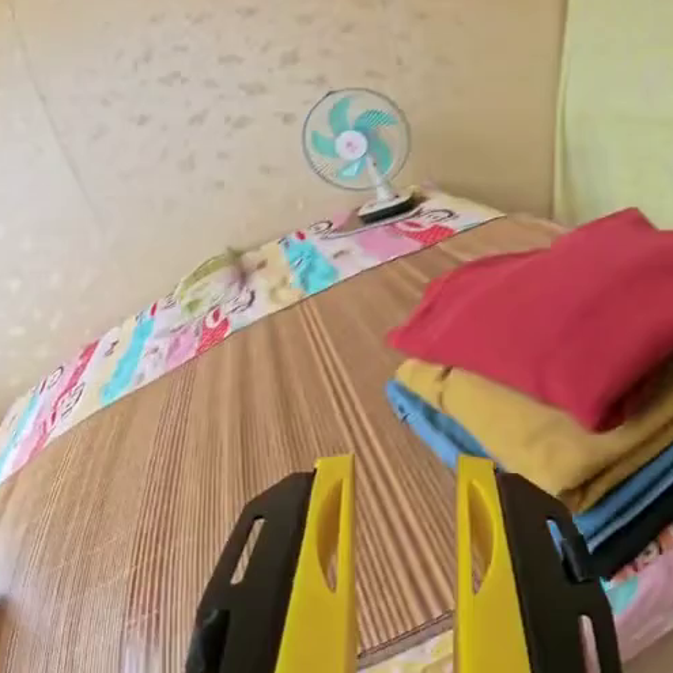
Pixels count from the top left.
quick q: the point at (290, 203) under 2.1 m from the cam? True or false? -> true
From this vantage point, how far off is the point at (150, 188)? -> about 1.48 m
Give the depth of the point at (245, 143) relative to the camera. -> about 1.48 m
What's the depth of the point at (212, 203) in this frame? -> about 1.55 m
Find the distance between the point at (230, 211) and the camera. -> about 1.58 m
